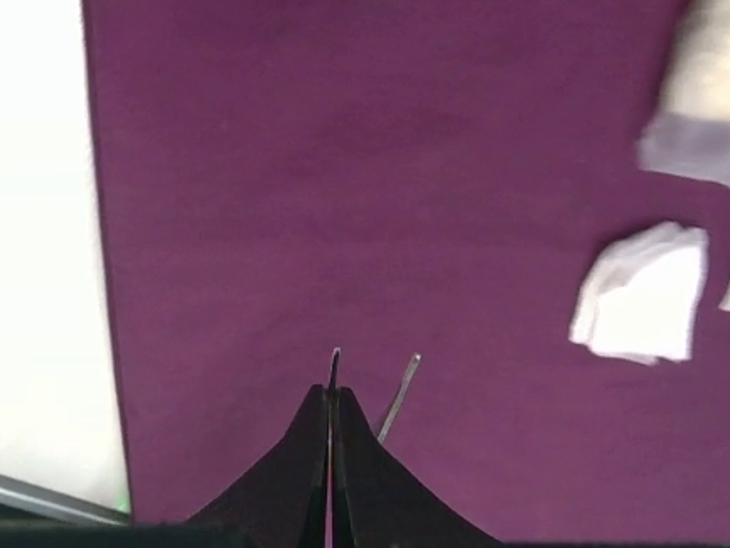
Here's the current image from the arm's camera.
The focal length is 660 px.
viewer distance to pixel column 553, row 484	44.4 centimeters
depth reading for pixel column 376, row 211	28.7 centimeters
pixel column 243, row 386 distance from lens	33.0 centimeters
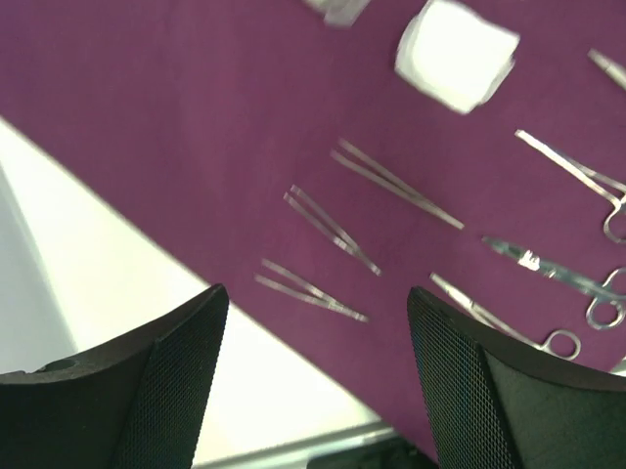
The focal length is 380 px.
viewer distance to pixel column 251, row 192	31.0 centimeters
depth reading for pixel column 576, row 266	30.6 centimeters
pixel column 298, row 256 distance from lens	31.8 centimeters
